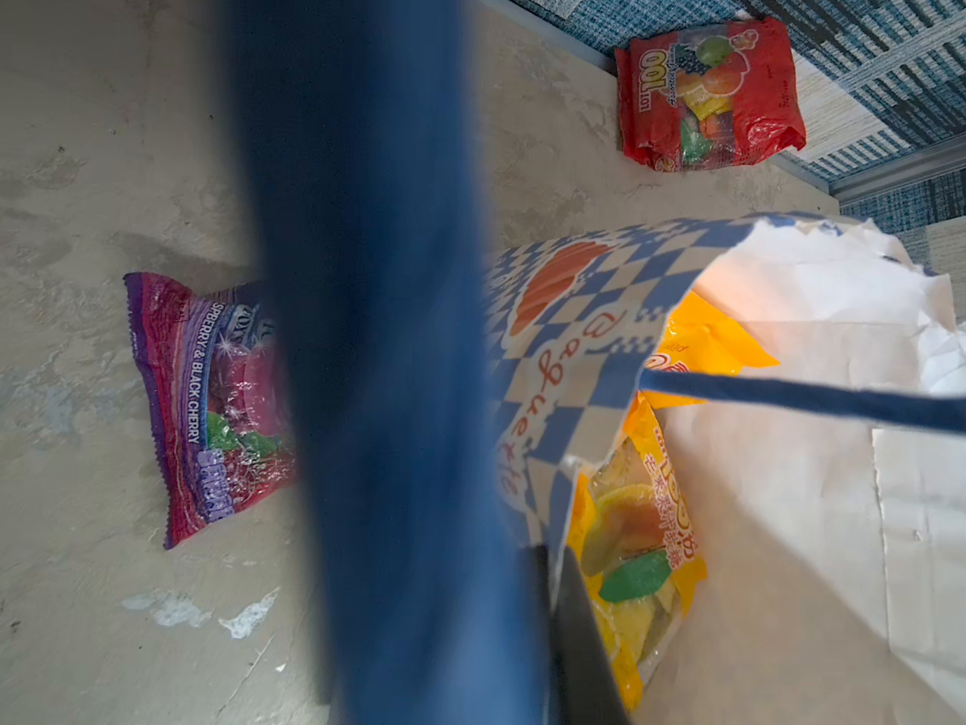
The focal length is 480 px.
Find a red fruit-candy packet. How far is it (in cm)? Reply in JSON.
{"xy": [707, 83], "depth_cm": 46.8}
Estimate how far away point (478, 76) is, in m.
0.426
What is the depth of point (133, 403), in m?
0.264
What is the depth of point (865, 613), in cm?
26.1
